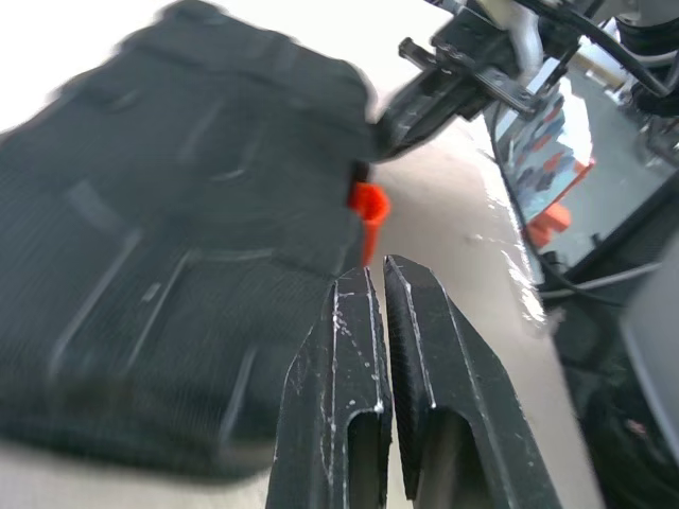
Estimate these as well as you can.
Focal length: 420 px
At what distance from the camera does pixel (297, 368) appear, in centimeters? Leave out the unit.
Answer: 6.6
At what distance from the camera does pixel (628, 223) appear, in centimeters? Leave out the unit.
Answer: 48.5
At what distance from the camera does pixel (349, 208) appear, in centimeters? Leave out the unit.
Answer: 19.2
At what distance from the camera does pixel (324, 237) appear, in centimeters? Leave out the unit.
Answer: 16.6
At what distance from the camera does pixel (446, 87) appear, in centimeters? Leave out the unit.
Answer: 23.7
